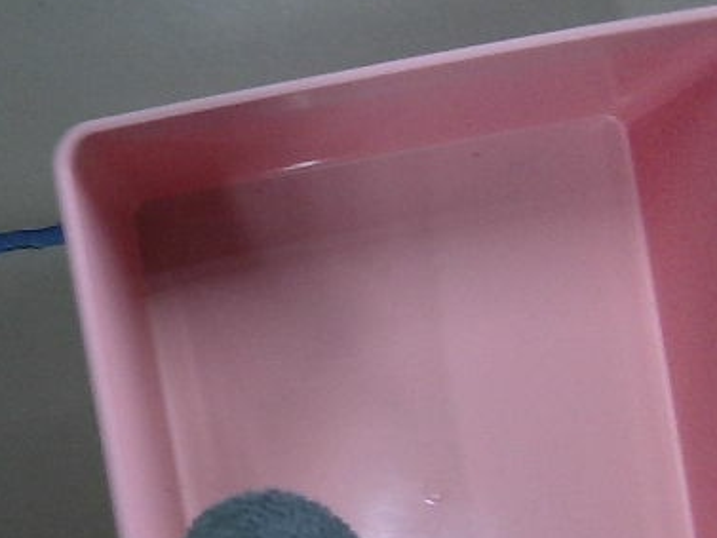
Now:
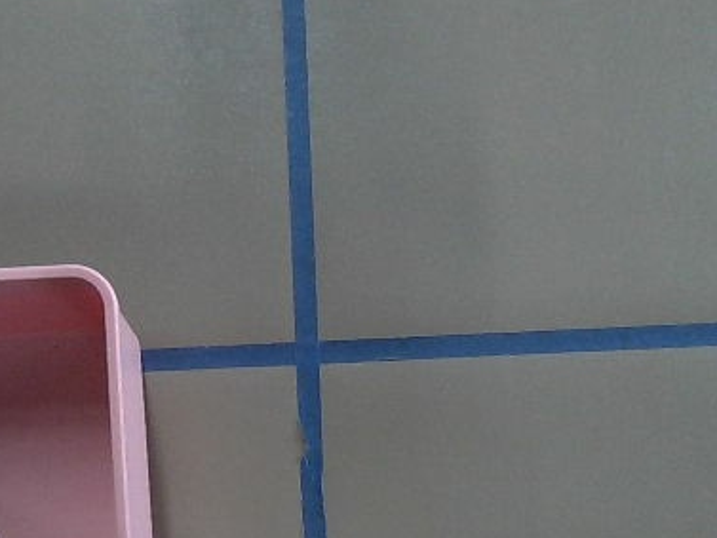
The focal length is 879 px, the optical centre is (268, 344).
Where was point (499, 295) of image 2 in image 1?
out of view
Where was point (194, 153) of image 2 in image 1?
out of view
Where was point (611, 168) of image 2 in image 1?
out of view
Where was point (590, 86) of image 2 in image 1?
out of view
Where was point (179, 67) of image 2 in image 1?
out of view
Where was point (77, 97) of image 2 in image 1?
out of view
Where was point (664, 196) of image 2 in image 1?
out of view
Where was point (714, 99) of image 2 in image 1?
out of view
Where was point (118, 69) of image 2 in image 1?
out of view
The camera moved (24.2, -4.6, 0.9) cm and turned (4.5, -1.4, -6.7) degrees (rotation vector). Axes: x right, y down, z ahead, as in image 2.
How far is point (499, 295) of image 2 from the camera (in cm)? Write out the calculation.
Same point in image 1: out of view, so can't triangulate
Depth ≈ 38.7 cm
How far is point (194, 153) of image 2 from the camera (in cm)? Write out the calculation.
Same point in image 1: out of view, so can't triangulate
Depth ≈ 39.3 cm
